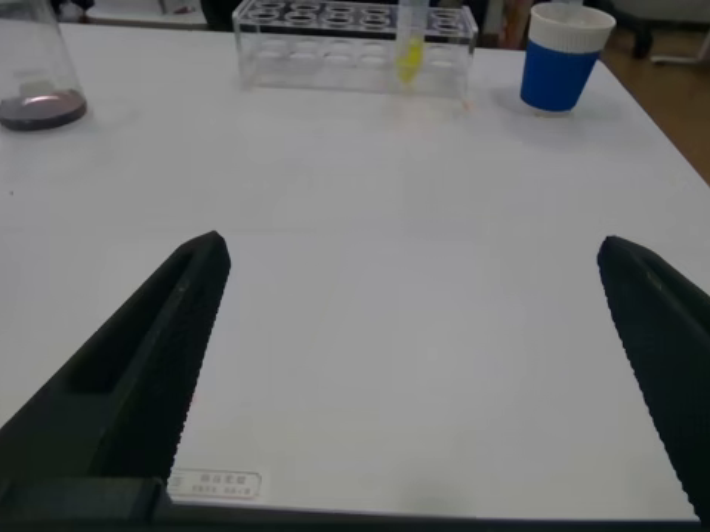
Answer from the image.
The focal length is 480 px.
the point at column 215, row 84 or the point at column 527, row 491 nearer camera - The point at column 527, row 491
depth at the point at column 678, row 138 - 197.6 centimeters
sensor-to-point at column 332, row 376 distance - 25.5 centimeters
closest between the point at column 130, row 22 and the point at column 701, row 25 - The point at column 130, row 22
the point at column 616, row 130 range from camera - 46.8 centimeters
